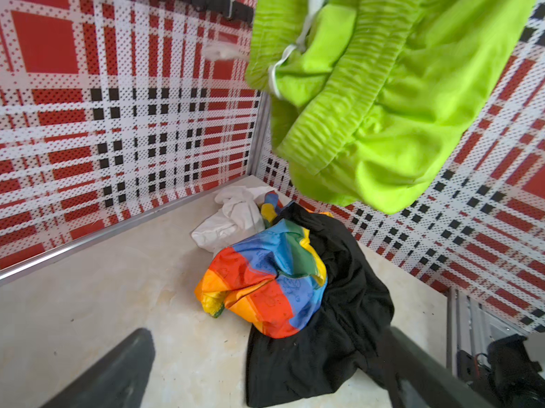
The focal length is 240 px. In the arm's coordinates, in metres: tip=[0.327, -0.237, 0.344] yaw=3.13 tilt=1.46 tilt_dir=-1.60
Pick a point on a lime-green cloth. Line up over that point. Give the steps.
Lime-green cloth: at (388, 86)
Where the gripper would land: below the image
Gap right in the image ≈ 0.071 m
Gap up in the image ≈ 0.128 m
Image right, in the arm's axes = (cos(yaw), sin(yaw)) = (cos(3.13), sin(3.13)) = (-1.000, 0.012)
Image up, in the arm's axes = (-sin(yaw), cos(yaw)) = (-0.012, -1.000)
Move = gap right × image right + gap up × image up = 0.071 × (-1.000, 0.012) + 0.128 × (-0.012, -1.000) = (-0.073, -0.127) m
Target = tip + move = (0.327, -0.237) + (-0.073, -0.127) = (0.254, -0.364) m
Distance to move = √((-0.073)² + (-0.127)²) = 0.146 m
Lined up before moving (within 0.02 m)? 0.146 ≥ 0.02, so no
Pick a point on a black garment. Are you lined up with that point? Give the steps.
Black garment: at (301, 365)
Where the gripper would land: below the image
Gap right in the image ≈ 0.133 m
Gap up in the image ≈ 0.151 m
Image right, in the arm's axes = (cos(yaw), sin(yaw)) = (cos(3.13), sin(3.13)) = (-1.000, 0.012)
Image up, in the arm's axes = (-sin(yaw), cos(yaw)) = (-0.012, -1.000)
Move = gap right × image right + gap up × image up = 0.133 × (-1.000, 0.012) + 0.151 × (-0.012, -1.000) = (-0.135, -0.149) m
Target = tip + move = (0.327, -0.237) + (-0.135, -0.149) = (0.192, -0.386) m
Distance to move = √((-0.135)² + (-0.149)²) = 0.201 m
Lined up (within 0.02 m)? 0.201 ≥ 0.02, so no
